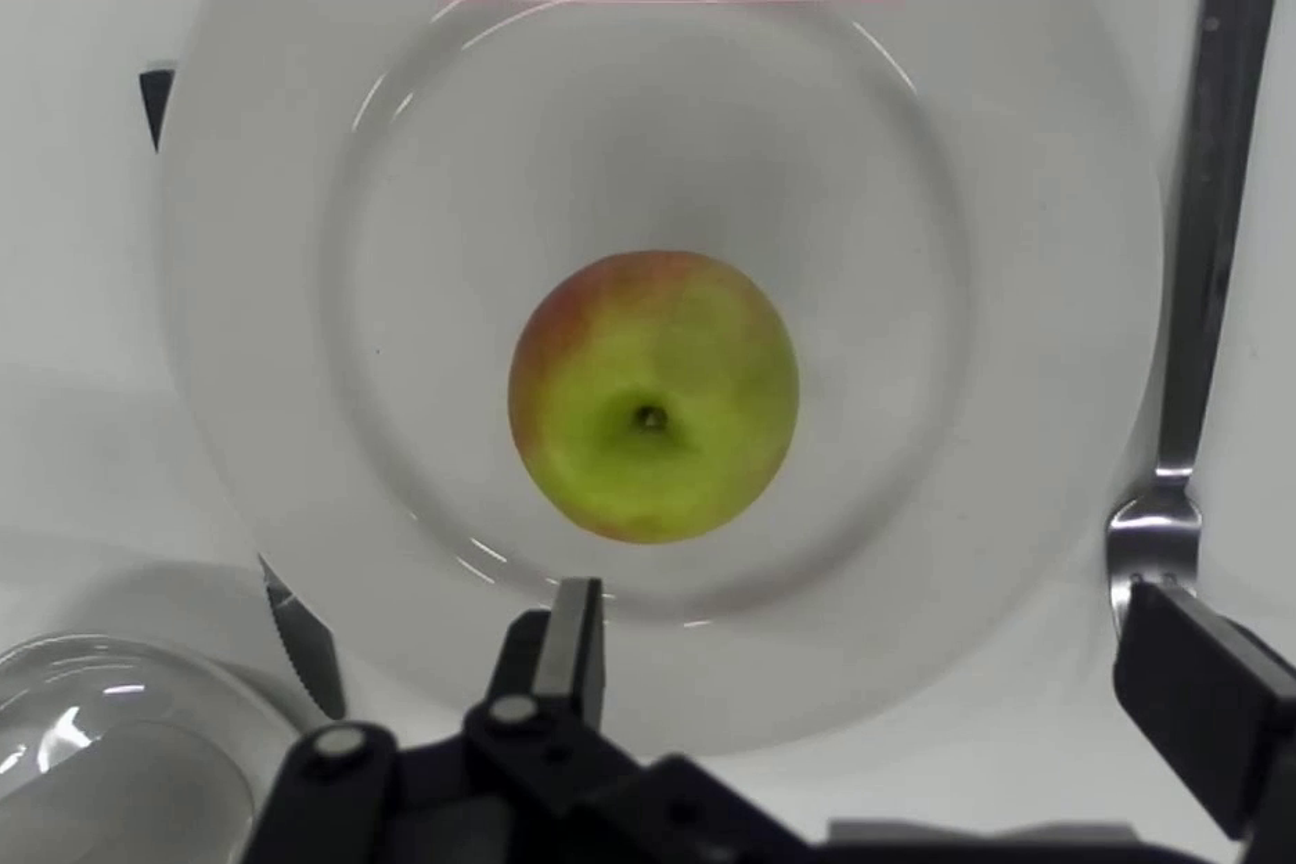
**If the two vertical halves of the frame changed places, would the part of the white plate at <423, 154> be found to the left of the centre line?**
no

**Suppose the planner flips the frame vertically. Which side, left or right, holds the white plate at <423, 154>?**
left

